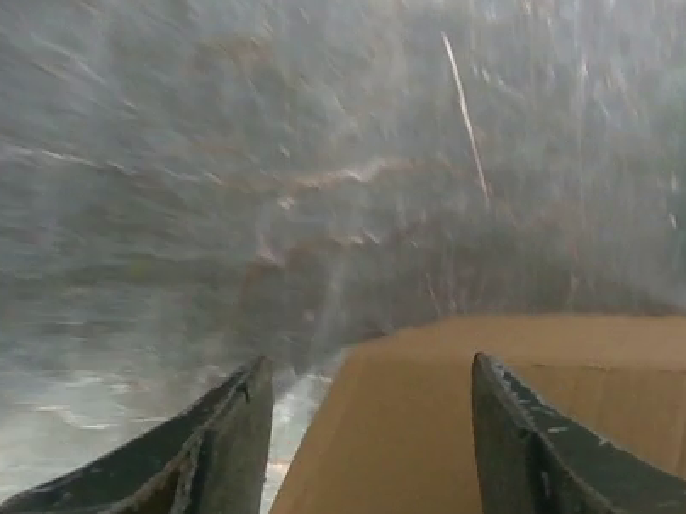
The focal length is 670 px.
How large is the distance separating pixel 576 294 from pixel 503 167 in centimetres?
9.9

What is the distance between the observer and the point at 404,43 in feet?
0.707

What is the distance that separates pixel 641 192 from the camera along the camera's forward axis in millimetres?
366

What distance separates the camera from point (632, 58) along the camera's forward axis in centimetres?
33.2

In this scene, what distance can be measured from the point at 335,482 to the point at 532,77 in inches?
7.03

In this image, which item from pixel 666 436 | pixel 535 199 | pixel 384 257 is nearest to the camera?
pixel 666 436

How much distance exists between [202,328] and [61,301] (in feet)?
0.126

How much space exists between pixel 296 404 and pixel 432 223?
8.2cm

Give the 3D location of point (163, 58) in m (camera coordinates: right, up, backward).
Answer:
(-0.042, 0.046, -0.160)

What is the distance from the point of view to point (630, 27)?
0.325 metres

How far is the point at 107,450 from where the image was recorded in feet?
0.542

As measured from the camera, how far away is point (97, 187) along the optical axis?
15.4cm

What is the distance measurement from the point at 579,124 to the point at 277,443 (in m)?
0.202

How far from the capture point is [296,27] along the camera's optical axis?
18.5cm

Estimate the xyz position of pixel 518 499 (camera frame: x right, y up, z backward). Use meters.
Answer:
(0.025, -0.035, -0.093)

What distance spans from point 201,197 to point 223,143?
1.5 centimetres

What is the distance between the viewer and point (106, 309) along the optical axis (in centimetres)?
15.9

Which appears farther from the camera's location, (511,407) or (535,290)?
(535,290)

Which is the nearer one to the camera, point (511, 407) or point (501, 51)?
point (511, 407)

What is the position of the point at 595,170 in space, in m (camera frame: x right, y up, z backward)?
(0.124, 0.043, -0.323)

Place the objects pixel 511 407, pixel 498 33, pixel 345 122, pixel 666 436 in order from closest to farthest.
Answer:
pixel 511 407 → pixel 666 436 → pixel 345 122 → pixel 498 33

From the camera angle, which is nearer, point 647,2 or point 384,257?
point 384,257

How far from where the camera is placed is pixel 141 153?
0.524 ft
